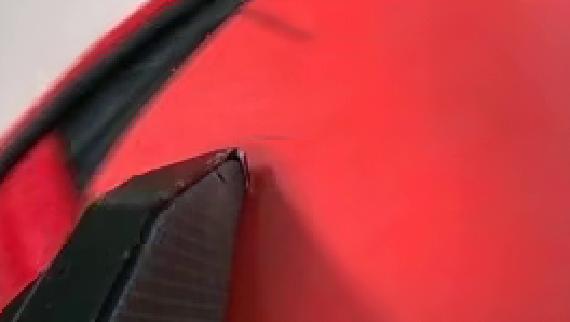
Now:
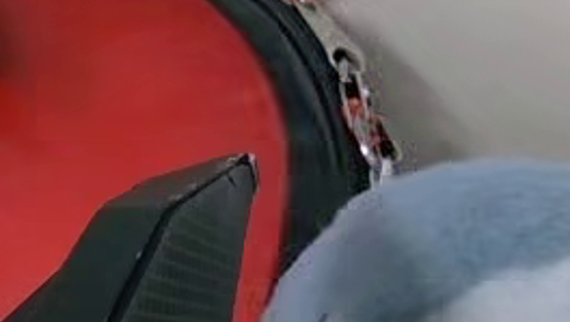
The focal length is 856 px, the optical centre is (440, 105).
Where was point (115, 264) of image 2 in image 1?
on the gripper
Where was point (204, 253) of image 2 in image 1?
on the gripper
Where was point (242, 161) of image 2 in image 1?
on the gripper
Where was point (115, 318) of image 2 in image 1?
on the gripper
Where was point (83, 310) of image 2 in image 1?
on the gripper
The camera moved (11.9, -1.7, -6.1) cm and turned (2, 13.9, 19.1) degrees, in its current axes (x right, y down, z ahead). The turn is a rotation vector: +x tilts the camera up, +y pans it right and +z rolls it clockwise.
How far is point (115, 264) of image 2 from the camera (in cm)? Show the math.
In image 1: it moves with the camera, so can't triangulate
Depth by eye ≈ 7.2 cm
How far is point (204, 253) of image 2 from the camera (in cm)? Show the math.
In image 1: it moves with the camera, so can't triangulate
Depth by eye ≈ 8.5 cm
